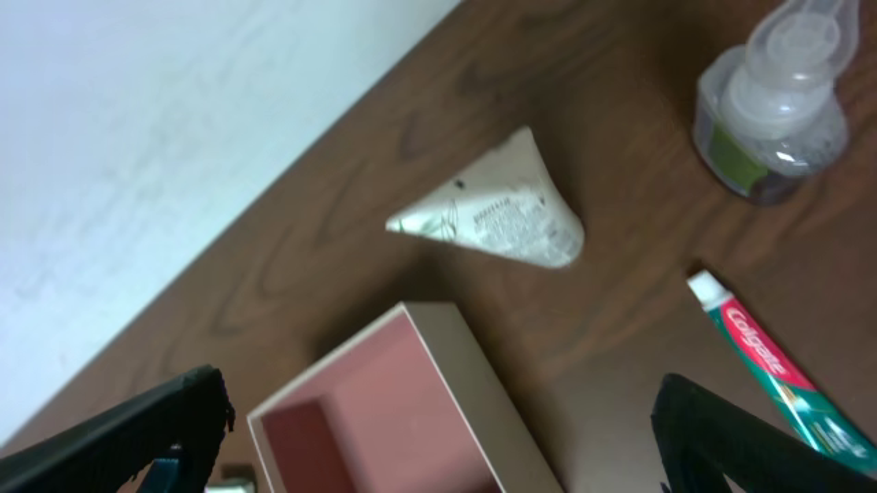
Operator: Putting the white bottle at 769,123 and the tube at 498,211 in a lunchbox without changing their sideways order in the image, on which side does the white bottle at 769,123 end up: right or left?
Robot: right
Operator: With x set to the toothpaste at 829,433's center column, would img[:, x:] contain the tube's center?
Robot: no
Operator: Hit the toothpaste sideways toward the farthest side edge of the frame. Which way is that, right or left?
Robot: left
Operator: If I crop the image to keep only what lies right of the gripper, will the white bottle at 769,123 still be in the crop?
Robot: yes
